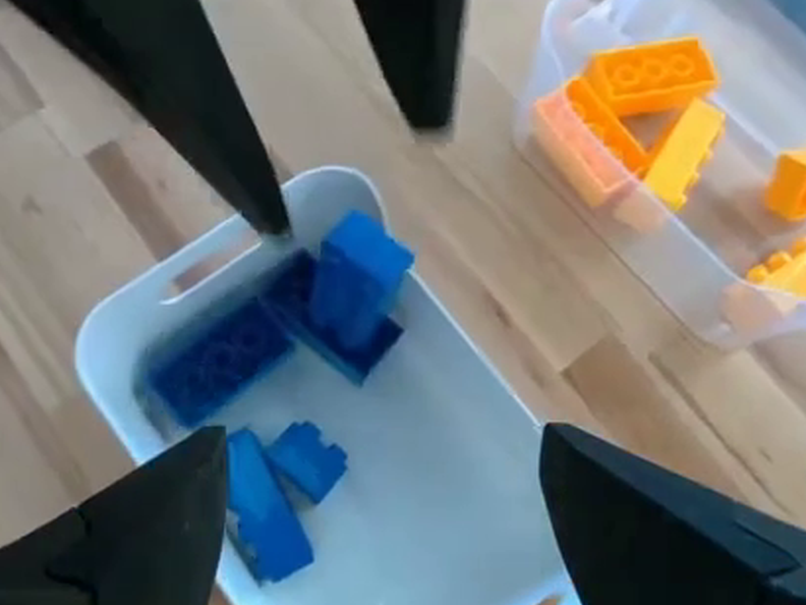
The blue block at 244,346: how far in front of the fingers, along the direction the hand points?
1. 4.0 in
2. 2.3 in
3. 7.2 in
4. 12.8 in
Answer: 3
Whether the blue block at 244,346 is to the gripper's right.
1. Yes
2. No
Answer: 2
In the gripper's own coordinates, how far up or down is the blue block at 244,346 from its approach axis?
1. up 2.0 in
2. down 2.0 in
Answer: 2
